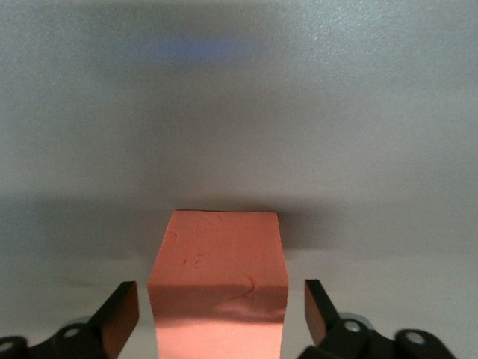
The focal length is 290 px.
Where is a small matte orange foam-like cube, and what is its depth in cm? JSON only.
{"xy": [218, 286], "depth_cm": 12.7}
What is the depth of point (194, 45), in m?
0.136
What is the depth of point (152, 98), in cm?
14.7
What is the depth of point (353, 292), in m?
0.207
